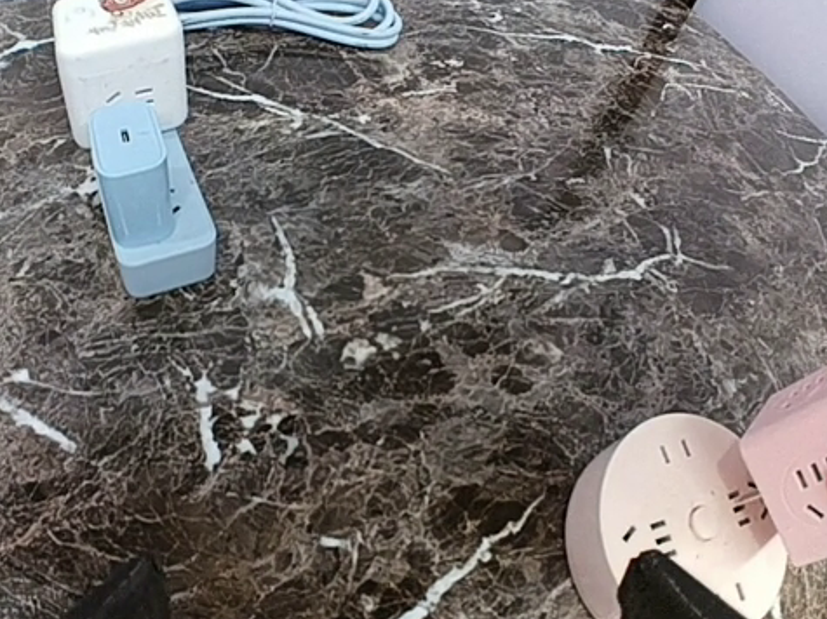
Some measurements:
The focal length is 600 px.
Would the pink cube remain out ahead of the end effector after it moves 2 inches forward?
yes

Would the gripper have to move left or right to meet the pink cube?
The pink cube? right.

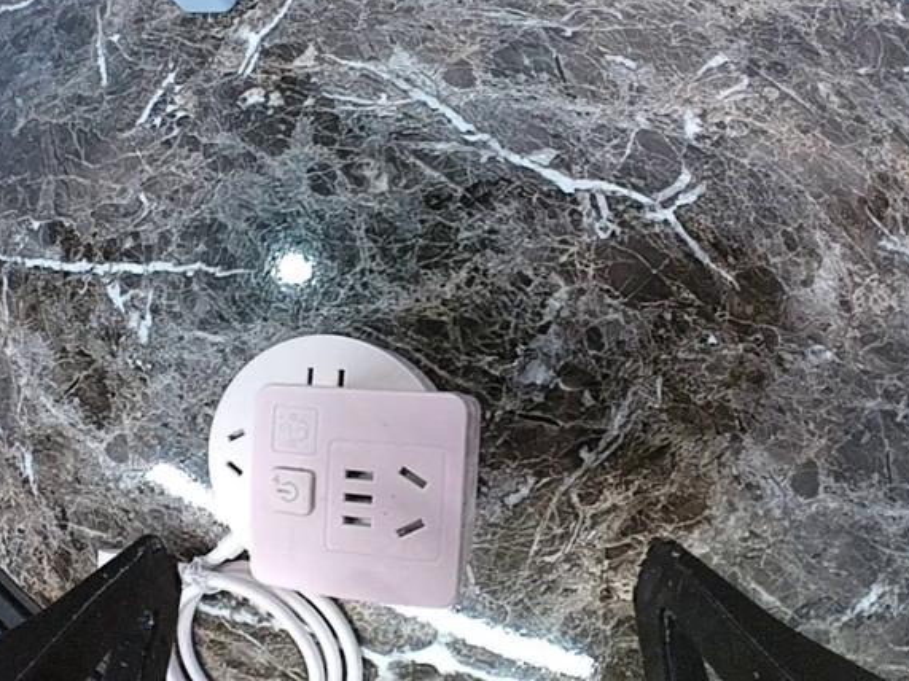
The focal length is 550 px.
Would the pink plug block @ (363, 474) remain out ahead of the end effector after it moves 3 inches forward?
no

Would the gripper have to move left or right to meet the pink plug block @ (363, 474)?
The pink plug block @ (363, 474)? left.

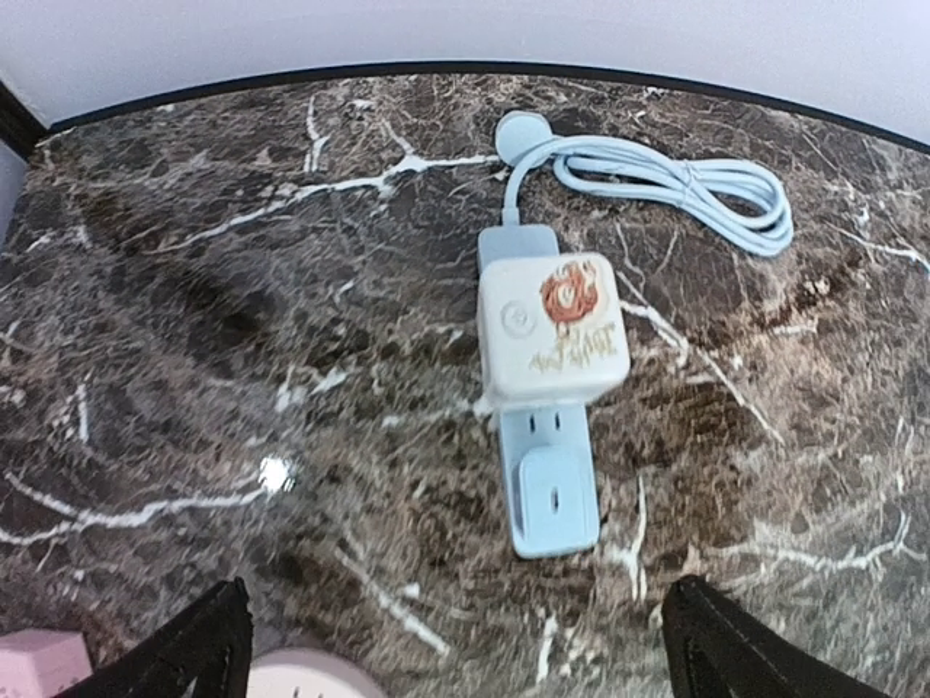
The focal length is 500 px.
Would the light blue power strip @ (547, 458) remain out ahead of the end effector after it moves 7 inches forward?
no

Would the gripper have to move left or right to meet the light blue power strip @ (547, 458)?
The light blue power strip @ (547, 458)? right.

